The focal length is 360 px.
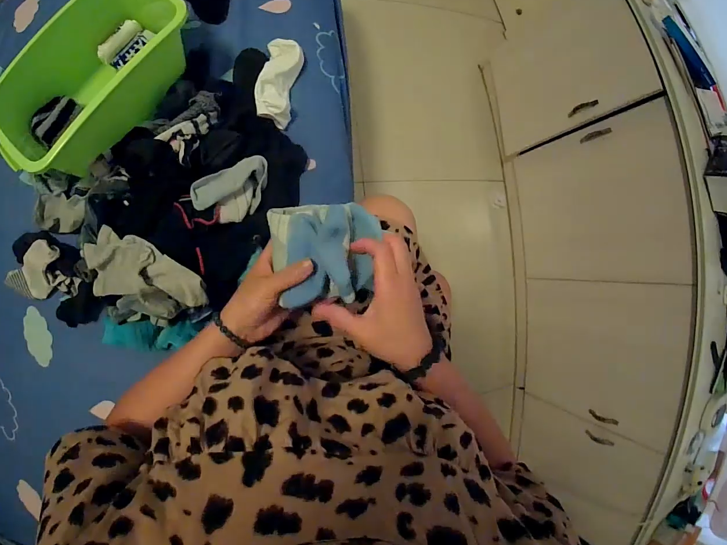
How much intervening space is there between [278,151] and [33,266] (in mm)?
488

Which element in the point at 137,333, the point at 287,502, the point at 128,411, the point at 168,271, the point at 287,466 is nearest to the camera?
the point at 287,502

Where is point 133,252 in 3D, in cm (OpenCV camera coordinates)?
(-32.3, -2.6, 43.0)

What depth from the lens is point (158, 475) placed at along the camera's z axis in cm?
19.7

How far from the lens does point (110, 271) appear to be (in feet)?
1.407

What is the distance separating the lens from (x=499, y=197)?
4.385 feet

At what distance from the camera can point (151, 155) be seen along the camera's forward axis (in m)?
0.470

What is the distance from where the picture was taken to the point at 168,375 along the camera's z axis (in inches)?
14.06

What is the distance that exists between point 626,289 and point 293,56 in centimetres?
117.5

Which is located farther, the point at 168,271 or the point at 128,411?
the point at 168,271

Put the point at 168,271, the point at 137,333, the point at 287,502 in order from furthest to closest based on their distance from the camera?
the point at 137,333 > the point at 168,271 > the point at 287,502

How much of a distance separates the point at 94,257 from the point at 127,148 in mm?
192

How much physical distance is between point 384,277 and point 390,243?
0.120 ft

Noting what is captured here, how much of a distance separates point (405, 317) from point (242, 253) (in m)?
0.274

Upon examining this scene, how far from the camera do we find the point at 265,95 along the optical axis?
513 millimetres

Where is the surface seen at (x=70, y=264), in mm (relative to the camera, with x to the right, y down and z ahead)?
(-484, -8, 447)

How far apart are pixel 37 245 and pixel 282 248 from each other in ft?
1.488

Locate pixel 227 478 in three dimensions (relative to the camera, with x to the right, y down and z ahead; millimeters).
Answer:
(-90, 145, 206)

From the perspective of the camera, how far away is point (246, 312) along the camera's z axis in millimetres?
364

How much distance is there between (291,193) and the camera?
1.859 ft

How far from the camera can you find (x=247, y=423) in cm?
24.5

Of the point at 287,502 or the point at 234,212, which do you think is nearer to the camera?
the point at 287,502
